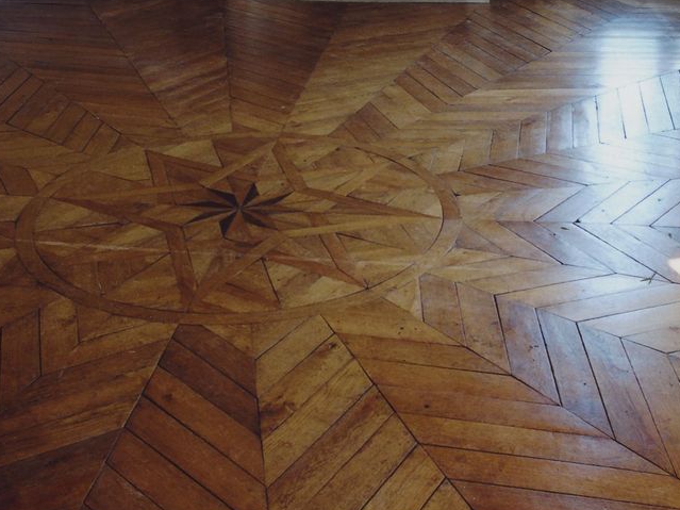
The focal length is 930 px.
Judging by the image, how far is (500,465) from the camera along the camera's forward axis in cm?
152

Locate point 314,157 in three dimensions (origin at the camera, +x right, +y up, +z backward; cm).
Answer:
(-7, 28, -264)

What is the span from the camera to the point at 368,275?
207 centimetres

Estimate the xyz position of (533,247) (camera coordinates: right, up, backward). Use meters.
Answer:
(0.45, 0.02, -2.19)

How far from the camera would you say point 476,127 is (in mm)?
2865

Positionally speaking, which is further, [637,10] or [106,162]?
[637,10]

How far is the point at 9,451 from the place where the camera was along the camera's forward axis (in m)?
1.54

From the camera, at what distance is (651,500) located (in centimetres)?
146

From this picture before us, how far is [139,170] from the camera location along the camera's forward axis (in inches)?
100

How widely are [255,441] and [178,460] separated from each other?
0.44ft

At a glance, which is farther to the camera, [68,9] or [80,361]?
[68,9]

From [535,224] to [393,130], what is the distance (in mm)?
699

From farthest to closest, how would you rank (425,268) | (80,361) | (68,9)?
(68,9) > (425,268) > (80,361)

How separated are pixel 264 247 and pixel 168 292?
10.8 inches

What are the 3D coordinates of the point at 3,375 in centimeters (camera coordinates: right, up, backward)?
(-63, -22, -172)

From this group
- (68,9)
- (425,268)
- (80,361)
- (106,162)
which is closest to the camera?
(80,361)

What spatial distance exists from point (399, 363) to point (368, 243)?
19.0 inches

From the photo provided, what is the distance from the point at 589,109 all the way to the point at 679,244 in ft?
3.03

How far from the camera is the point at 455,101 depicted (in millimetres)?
3078

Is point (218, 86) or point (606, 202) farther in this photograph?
point (218, 86)

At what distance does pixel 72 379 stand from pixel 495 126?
5.38 ft

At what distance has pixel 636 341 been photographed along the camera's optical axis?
72.3 inches

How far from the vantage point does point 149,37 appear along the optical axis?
12.3 feet
